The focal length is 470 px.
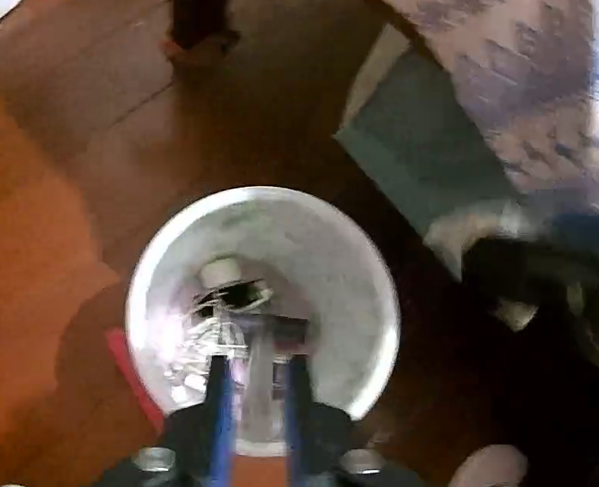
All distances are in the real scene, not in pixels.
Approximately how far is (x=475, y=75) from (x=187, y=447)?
210 mm

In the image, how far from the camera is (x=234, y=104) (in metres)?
0.555

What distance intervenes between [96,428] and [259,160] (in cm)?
35.3

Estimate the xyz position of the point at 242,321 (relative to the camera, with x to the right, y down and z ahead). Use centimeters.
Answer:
(-5.7, 7.8, 46.0)

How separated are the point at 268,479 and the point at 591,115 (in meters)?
0.444

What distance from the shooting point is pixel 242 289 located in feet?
1.530

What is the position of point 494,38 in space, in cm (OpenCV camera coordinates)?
(9.4, -9.7, 19.2)

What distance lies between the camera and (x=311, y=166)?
0.558 metres

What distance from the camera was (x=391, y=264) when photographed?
546 mm

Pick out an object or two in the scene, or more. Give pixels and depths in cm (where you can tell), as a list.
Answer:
- blurred clear pen (260,387)
- white trash cup (341,260): 35.7 cm

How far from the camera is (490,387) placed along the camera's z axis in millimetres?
536

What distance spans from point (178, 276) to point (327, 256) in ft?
0.428

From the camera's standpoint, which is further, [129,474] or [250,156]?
[250,156]

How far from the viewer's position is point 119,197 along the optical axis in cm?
49.1

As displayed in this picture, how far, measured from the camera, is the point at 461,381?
52.9cm

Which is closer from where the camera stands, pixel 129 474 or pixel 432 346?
pixel 129 474

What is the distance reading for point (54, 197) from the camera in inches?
18.53

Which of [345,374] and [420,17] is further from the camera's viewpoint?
[345,374]
